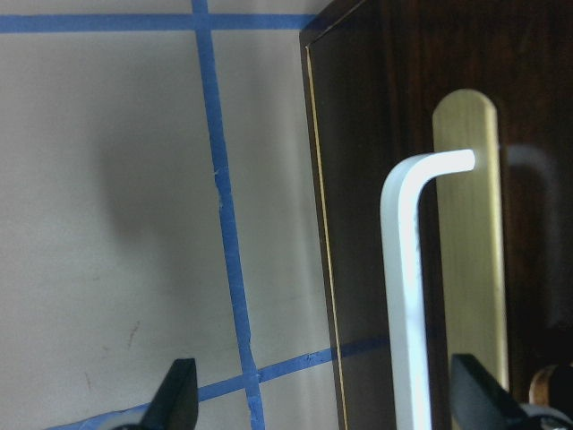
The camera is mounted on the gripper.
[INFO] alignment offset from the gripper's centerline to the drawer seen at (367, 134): 28 millimeters right, 93 millimeters up.
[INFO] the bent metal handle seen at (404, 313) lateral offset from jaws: 28 millimeters right.
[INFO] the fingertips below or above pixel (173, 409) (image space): Above.
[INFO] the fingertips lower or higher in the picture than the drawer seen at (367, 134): Lower.
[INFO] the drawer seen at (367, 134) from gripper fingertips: 118 millimeters.
